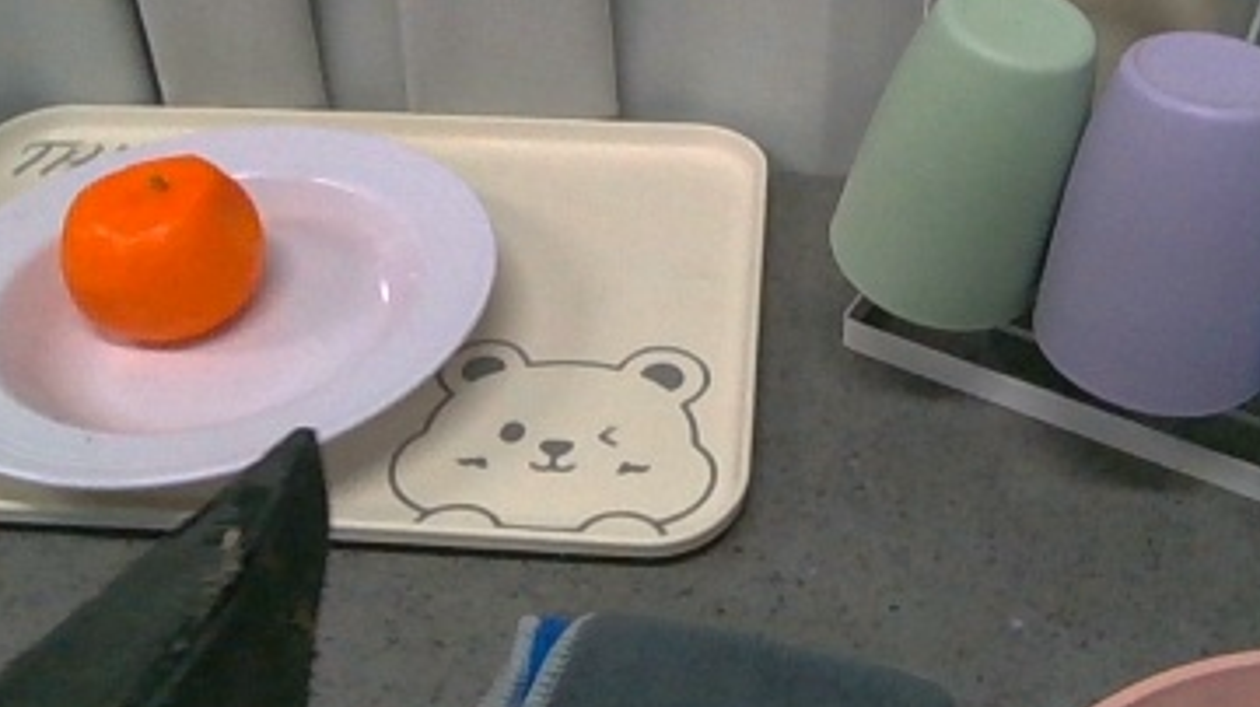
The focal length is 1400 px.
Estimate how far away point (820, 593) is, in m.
0.45
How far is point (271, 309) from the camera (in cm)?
57.0
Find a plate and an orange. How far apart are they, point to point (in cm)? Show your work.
Plate: pixel (379, 239), depth ≈ 59.4 cm
Orange: pixel (162, 250), depth ≈ 52.3 cm
Offset across the image ≈ 6.6 cm
Depth offset = 59.4 − 52.3 = 7.1 cm
Distance = √(offset across the image² + depth offset²) = √(6.6² + 7.1²) = 9.7 cm
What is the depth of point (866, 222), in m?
0.48
